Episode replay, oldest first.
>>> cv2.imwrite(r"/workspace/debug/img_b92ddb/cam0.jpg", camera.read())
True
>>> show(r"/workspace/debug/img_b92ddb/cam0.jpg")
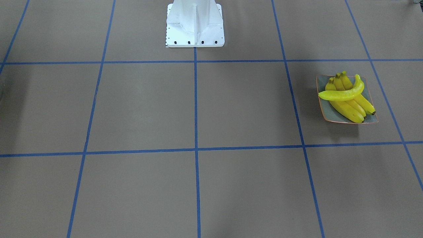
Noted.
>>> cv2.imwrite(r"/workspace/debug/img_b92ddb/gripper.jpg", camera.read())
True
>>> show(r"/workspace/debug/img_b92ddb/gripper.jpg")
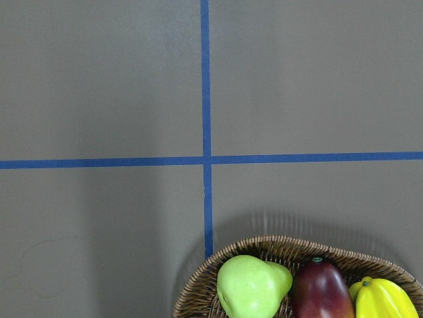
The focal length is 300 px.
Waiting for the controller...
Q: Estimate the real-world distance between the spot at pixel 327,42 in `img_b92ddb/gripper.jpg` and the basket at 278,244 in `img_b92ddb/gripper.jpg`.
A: Around 10 inches.
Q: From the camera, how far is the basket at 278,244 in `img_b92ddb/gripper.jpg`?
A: Roughly 14 inches.
